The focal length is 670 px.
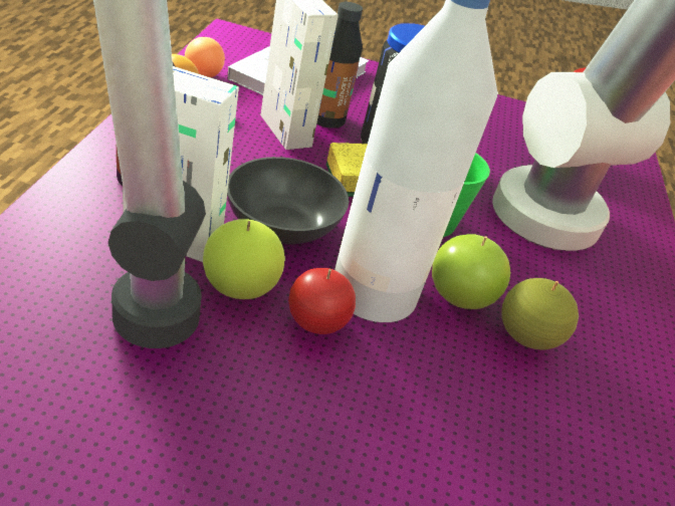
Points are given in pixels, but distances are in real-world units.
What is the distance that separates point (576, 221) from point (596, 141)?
112 mm

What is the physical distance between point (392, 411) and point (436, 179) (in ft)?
0.65

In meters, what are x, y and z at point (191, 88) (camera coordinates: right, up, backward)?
(-0.124, 0.139, -0.558)

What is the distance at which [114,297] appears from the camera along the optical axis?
1.829ft

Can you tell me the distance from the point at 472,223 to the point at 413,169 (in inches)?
11.30

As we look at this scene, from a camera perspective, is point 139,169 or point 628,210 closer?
point 139,169

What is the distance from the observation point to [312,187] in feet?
2.48

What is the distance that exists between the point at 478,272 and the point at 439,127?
18.1cm

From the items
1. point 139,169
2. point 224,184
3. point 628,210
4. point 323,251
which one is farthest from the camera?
point 628,210

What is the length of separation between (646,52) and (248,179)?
1.351 ft

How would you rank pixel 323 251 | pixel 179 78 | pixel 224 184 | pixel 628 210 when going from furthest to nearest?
1. pixel 628 210
2. pixel 323 251
3. pixel 224 184
4. pixel 179 78

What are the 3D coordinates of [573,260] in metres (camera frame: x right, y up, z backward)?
(0.269, -0.009, -0.785)

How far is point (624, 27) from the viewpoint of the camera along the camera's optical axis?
2.163 feet

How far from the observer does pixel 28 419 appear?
492 mm

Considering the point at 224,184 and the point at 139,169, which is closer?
the point at 139,169

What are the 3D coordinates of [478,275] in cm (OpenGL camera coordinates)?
(13.2, -2.1, -63.9)

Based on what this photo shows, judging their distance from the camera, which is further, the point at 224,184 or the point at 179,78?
the point at 224,184

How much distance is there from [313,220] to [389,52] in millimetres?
228

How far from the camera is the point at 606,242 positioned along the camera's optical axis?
2.711 feet

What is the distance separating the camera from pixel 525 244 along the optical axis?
791 millimetres

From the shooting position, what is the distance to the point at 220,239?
1.952 feet

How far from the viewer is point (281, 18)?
2.611ft

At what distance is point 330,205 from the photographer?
0.74m
